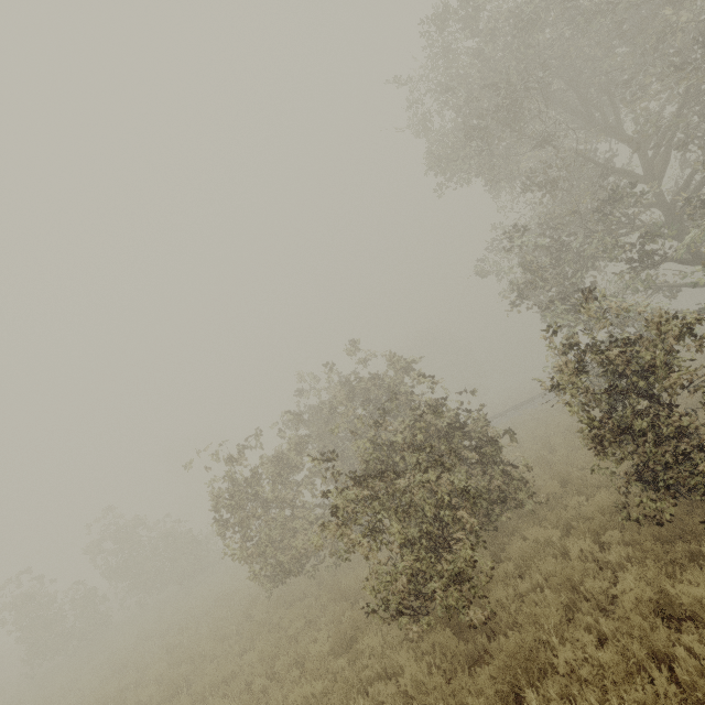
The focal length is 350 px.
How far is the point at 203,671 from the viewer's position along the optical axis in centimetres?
965

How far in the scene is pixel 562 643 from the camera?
5.17 meters

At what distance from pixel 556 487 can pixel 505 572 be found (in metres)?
3.39

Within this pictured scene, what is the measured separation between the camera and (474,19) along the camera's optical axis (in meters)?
11.2

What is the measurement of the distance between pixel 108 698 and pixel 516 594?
13.0 metres

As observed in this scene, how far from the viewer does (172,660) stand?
39.9 feet

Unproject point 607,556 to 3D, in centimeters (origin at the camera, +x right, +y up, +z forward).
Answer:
(466, -374, 645)

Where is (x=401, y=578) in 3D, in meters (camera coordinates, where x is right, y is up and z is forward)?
(0.82, -3.81, 5.93)

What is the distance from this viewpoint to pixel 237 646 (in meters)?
10.4

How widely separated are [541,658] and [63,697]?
18.9 m

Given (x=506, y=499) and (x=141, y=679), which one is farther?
(x=141, y=679)

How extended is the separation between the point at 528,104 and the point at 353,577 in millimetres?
17424

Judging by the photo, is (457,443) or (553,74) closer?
(457,443)

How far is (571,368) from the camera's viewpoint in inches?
242

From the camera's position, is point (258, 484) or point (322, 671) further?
point (258, 484)

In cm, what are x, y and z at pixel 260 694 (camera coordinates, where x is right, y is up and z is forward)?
(-192, -715, 737)

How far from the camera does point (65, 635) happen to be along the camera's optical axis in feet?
64.8

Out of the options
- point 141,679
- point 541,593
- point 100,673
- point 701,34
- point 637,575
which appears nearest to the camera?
point 637,575

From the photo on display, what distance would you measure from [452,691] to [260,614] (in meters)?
8.59

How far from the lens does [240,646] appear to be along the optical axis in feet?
34.1

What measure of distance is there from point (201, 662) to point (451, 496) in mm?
9572

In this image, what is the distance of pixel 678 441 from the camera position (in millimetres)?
6012

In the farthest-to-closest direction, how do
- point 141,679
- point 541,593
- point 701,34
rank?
point 141,679 → point 701,34 → point 541,593
